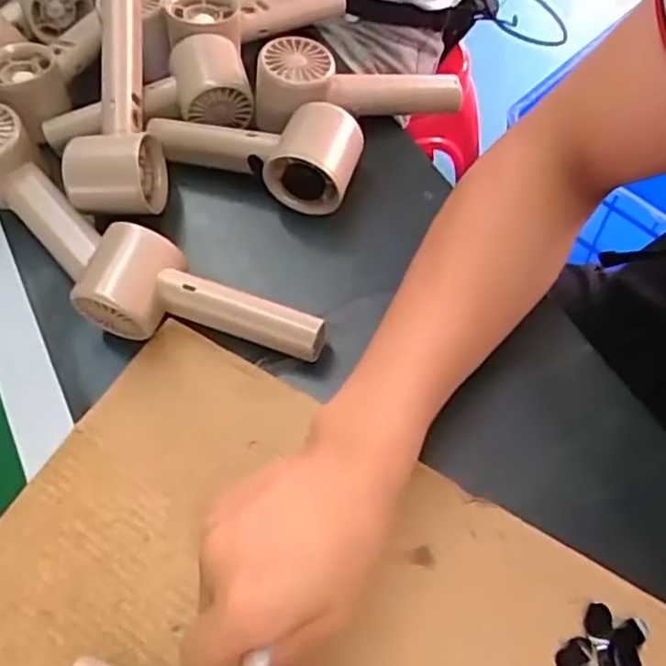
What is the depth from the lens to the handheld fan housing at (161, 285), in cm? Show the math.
Edges: (97, 246), (316, 361)
Actual span parallel to the image plane ~ 15.8 cm
Span in pixels = sqrt((316 - 97)**2 + (361 - 246)**2) = 247 px
Focal length ~ 640 px
Depth = focal length * actual span / span in pixels = 640 * 15.8 / 247 = 40.9 cm
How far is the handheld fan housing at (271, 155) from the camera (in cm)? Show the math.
Edges: (148, 122), (343, 200)
Actual span parallel to the image plane ~ 15.6 cm
Span in pixels = sqrt((343 - 148)**2 + (200 - 122)**2) = 210 px
Depth = focal length * actual span / span in pixels = 640 * 15.6 / 210 = 47.5 cm
